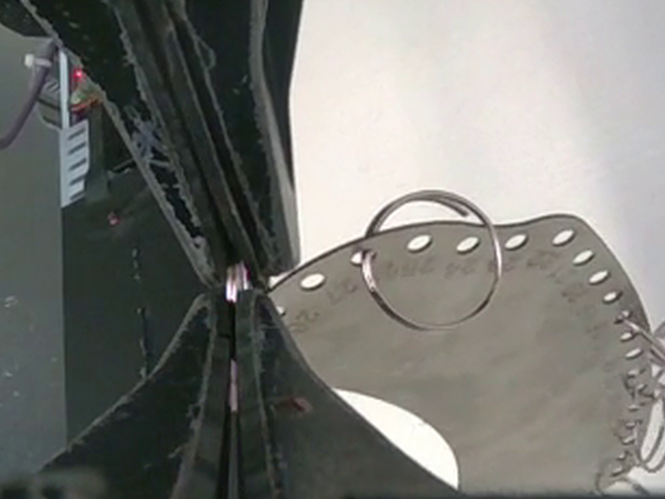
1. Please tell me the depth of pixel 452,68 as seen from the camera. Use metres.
0.452 m
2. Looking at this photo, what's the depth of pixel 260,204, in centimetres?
13.8 cm
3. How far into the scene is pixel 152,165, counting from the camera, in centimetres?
13.0 cm
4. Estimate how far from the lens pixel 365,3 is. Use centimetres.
49.2 cm
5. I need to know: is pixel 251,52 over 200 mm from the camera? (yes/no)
no
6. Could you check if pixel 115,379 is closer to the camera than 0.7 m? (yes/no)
yes
